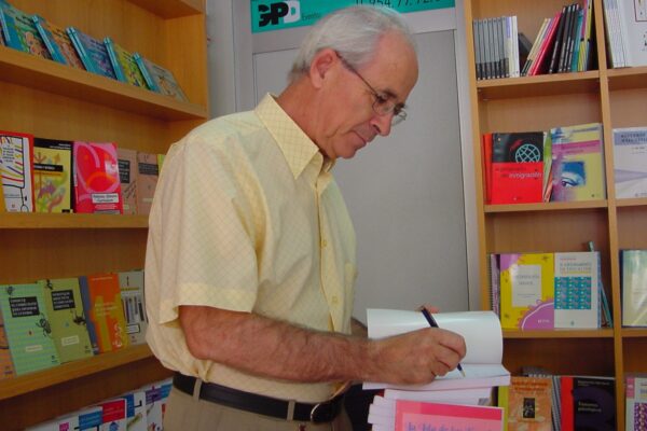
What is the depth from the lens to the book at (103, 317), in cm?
231.7
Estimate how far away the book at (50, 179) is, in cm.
207.6
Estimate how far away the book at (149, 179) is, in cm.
257.0
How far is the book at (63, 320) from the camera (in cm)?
214.8
